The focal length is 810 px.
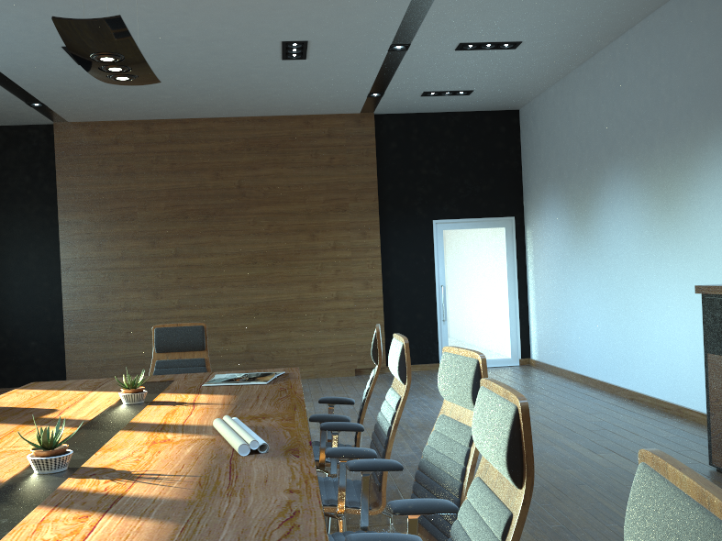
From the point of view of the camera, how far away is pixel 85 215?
36.6 feet

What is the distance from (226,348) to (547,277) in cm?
451

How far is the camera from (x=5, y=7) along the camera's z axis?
6.59m

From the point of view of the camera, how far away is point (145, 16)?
275 inches

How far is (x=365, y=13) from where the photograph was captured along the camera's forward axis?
719 cm

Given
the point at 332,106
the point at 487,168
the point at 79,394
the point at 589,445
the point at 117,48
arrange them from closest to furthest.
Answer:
the point at 117,48 < the point at 79,394 < the point at 589,445 < the point at 332,106 < the point at 487,168

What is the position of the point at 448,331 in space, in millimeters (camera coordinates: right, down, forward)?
(1259, 882, 11744)

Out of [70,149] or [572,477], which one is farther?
[70,149]

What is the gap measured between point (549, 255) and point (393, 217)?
229 centimetres

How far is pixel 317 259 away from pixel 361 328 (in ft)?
3.77

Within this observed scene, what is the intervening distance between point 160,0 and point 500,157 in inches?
251

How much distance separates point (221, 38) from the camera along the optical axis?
7.73m

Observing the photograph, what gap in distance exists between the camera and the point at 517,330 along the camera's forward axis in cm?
1180

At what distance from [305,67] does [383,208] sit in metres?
3.18

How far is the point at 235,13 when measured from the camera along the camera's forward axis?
7.01m

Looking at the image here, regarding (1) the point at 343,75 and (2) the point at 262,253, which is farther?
(2) the point at 262,253

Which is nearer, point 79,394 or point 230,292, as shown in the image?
point 79,394

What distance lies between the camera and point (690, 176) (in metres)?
7.03

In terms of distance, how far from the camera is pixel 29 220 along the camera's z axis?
36.7 ft

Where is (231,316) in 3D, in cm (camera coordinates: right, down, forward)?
(-181, 65, 1132)

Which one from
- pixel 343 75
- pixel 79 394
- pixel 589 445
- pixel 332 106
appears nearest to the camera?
pixel 79 394

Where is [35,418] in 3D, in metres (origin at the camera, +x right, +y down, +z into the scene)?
(-1.55, 0.71, 3.84)

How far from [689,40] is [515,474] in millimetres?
6207
